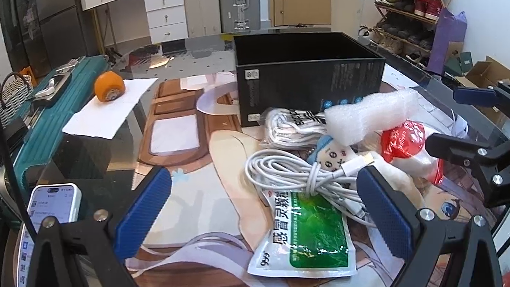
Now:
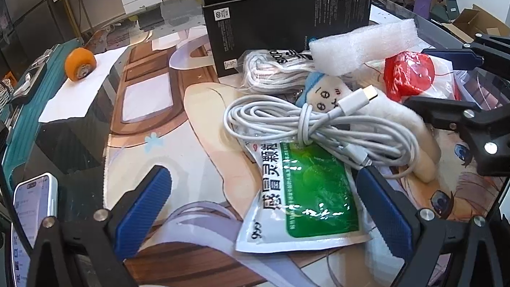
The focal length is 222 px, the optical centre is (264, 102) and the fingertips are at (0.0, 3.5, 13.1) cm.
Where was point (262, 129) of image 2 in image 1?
[276, 180]
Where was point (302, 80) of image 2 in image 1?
[315, 140]
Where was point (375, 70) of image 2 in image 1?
[378, 135]
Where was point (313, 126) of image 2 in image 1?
[319, 182]
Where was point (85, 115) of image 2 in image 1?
[112, 138]
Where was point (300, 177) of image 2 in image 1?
[304, 221]
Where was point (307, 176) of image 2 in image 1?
[310, 221]
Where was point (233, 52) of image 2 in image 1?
[258, 107]
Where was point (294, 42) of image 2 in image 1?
[312, 104]
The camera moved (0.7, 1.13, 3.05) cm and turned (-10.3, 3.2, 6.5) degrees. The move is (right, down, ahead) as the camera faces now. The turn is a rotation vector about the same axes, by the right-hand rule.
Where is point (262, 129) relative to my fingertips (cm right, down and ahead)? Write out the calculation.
Match in image 1: (276, 180)
Lens distortion: small
Corrected for the turn = (276, 180) rotated by (10.3, -3.2, -6.5) degrees = (269, 136)
Parallax in x = 269 - 262 = 7 px, too small to triangulate
Estimated depth ≈ 14.1 cm
Right of the camera = (x - centre x) × depth / focal length = (262 - 264) × 14.1 / 222 = -0.1 cm
Down from the camera = (y - centre y) × depth / focal length = (129 - 102) × 14.1 / 222 = 1.7 cm
From the fingertips = (right, down, depth) - fingertips = (-0.1, 1.7, 14.1) - (0.0, 3.5, 13.1) = (-0.1, -1.8, 1.0) cm
Between the fingers? maybe
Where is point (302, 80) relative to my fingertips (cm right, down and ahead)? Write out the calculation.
Match in image 1: (315, 140)
Lens distortion: too large to triangulate
Estimated depth ≈ 16.2 cm
Right of the camera = (x - centre x) × depth / focal length = (302 - 264) × 16.2 / 222 = 2.8 cm
Down from the camera = (y - centre y) × depth / focal length = (80 - 102) × 16.2 / 222 = -1.6 cm
From the fingertips = (right, down, depth) - fingertips = (2.8, -1.6, 16.2) - (0.0, 3.5, 13.1) = (2.8, -5.1, 3.1) cm
Between the fingers? no
